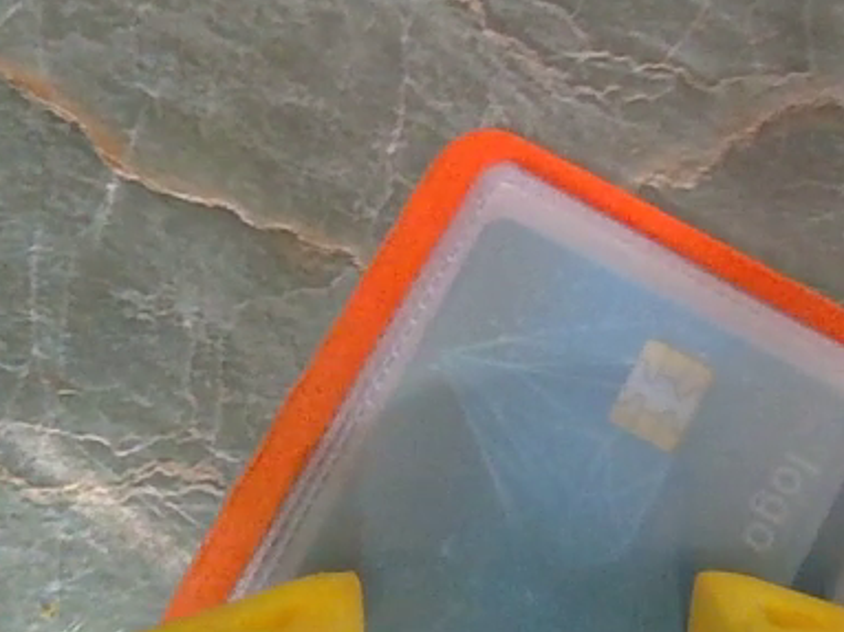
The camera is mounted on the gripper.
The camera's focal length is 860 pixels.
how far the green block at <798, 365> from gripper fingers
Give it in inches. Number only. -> Not in the image.
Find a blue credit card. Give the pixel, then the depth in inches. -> <629, 498>, 4.1 in
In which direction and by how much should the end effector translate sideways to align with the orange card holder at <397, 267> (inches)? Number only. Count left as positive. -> +0.6
